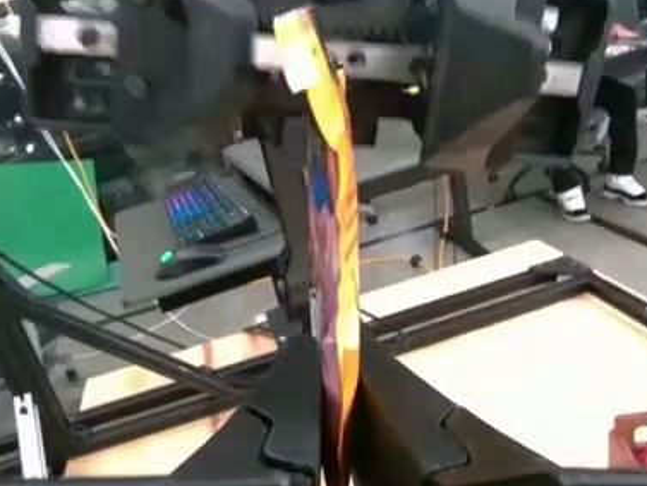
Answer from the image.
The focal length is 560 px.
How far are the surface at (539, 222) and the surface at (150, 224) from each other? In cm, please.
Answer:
The surface at (150, 224) lies at a distance from the surface at (539, 222) of about 241.2 cm.
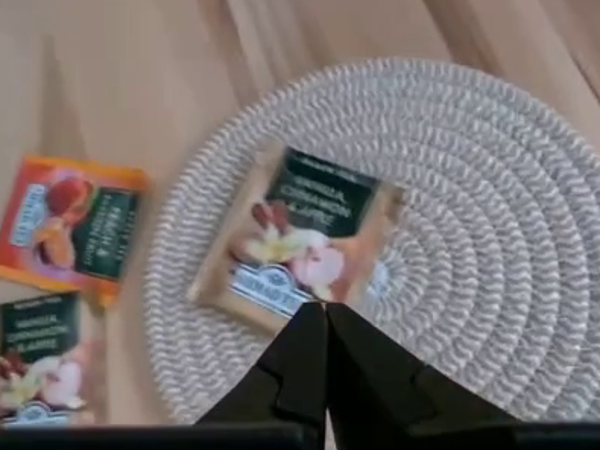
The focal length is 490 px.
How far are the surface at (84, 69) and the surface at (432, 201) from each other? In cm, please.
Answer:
The surface at (432, 201) lies at a distance from the surface at (84, 69) of about 19.8 cm.
